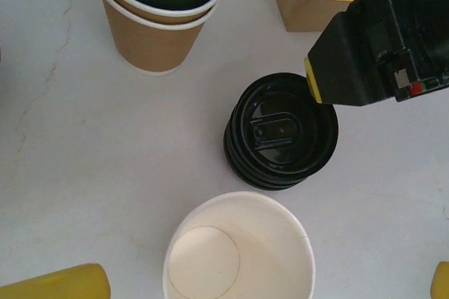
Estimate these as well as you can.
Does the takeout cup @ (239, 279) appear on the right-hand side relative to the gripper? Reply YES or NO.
NO
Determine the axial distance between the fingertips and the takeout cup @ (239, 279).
13 centimetres
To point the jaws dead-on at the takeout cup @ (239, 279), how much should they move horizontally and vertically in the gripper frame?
left by 2 centimetres and down by 14 centimetres
